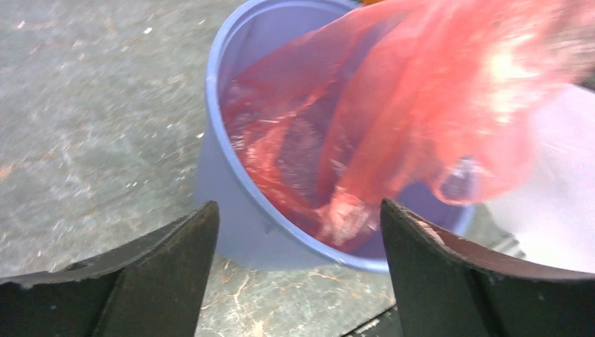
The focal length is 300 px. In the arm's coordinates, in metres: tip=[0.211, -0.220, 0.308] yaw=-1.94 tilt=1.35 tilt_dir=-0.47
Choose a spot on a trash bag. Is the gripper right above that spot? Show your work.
Trash bag: at (389, 103)
Going straight down, the gripper lands at: (275, 223)
Error right in the picture ≈ 0.049 m
Error up in the picture ≈ 0.064 m
Picture right, in the arm's axes = (cos(yaw), sin(yaw)) = (cos(-1.94), sin(-1.94)) = (-0.361, -0.933)
Picture up, in the arm's axes = (-sin(yaw), cos(yaw)) = (0.933, -0.361)
Move = error right × picture right + error up × picture up = 0.049 × (-0.361, -0.933) + 0.064 × (0.933, -0.361) = (0.042, -0.069) m
Target = tip + move = (0.211, -0.220) + (0.042, -0.069) = (0.253, -0.289) m
Length of the move = √(0.042² + (-0.069)²) = 0.081 m
Lined up (within 0.02 m)? 0.081 ≥ 0.02, so no
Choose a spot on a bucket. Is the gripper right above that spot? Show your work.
Bucket: at (257, 31)
Going straight down, the gripper lands at: (275, 223)
Error right in the picture ≈ -0.015 m
Error up in the picture ≈ 0.170 m
Picture right, in the arm's axes = (cos(yaw), sin(yaw)) = (cos(-1.94), sin(-1.94)) = (-0.361, -0.933)
Picture up, in the arm's axes = (-sin(yaw), cos(yaw)) = (0.933, -0.361)
Move = error right × picture right + error up × picture up = -0.015 × (-0.361, -0.933) + 0.170 × (0.933, -0.361) = (0.164, -0.047) m
Target = tip + move = (0.211, -0.220) + (0.164, -0.047) = (0.375, -0.267) m
Length of the move = √(0.164² + (-0.047)²) = 0.171 m
Lined up (within 0.02 m)? 0.171 ≥ 0.02, so no
